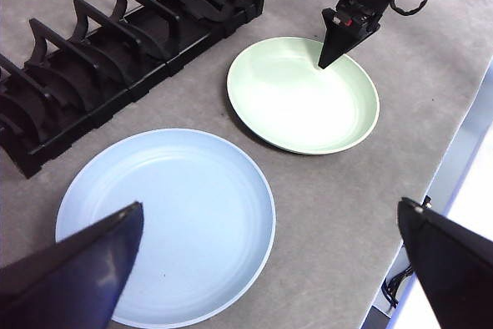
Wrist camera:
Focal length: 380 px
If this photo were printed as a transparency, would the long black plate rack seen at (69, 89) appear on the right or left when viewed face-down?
right
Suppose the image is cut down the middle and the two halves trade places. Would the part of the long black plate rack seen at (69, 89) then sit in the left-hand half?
no
